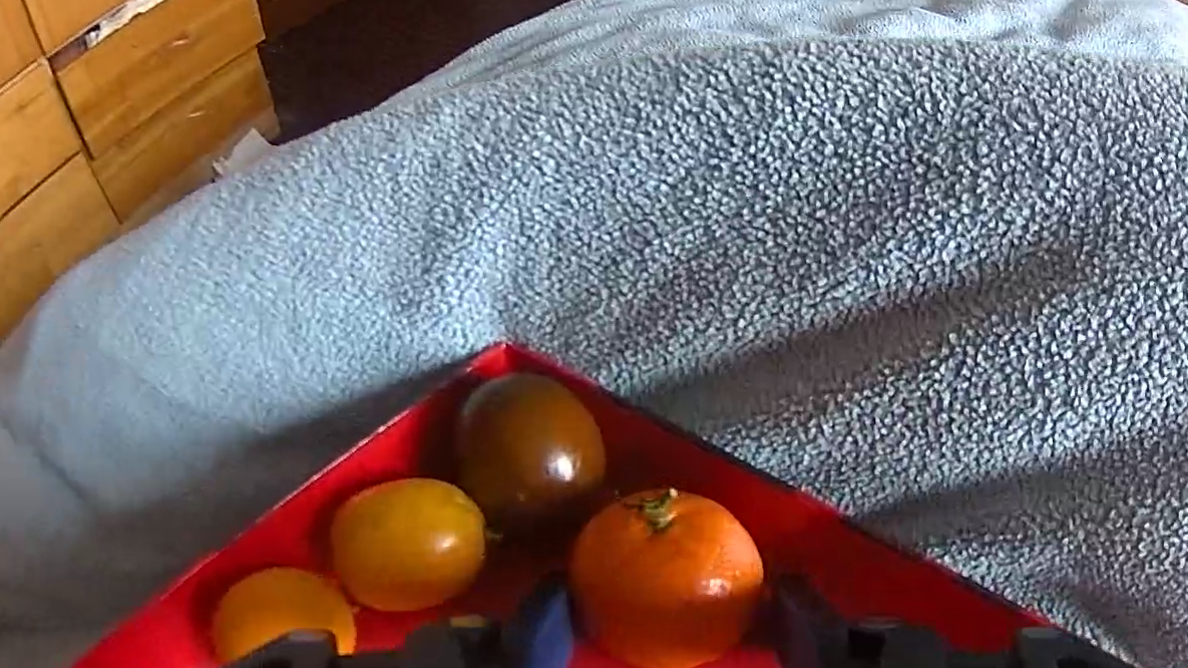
To reach the dark fruit located at (530,455), which vertical direction in the picture must the orange located at (664,573) travel? up
The dark fruit located at (530,455) narrower than 20 mm? No
